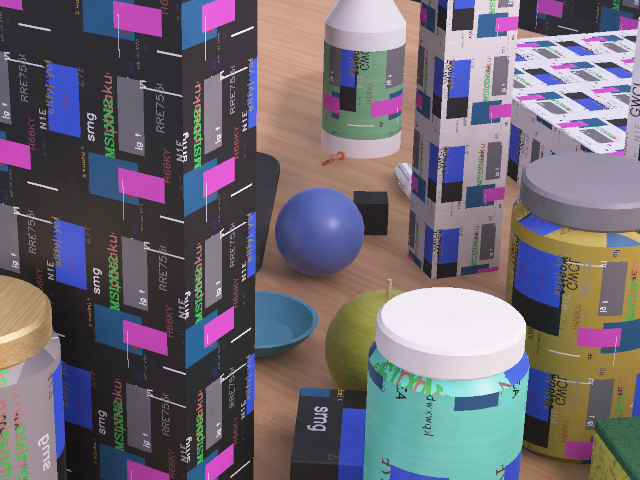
Question: Which sits further from the lens, the cube at pixel x=373, y=211 or the jar at pixel x=577, y=297?
A. the jar B. the cube
Answer: B

Question: The spot at pixel x=486, y=52 — depth?
A. 361.7 cm B. 90.5 cm C. 180.9 cm D. 723.1 cm
Answer: B

Question: Based on this photo, what's the distance between the jar at pixel x=577, y=297 and the ball at pixel x=319, y=231?
A. 8.5 cm B. 24.3 cm C. 14.4 cm
Answer: B

Question: Looking at this photo, what's the depth of the ball at pixel x=319, y=231?
A. 767.4 cm B. 186.7 cm C. 92.1 cm D. 378.6 cm
Answer: C

Question: Say whether the spot at pixel x=269, y=205 is located less than 200 cm from the camera that shot this.
A. Yes B. No
Answer: A

Question: which one closer to camera, the box at pixel x=329, y=435 or the spot at pixel x=335, y=38?
A. the box at pixel x=329, y=435 B. the spot at pixel x=335, y=38
Answer: A

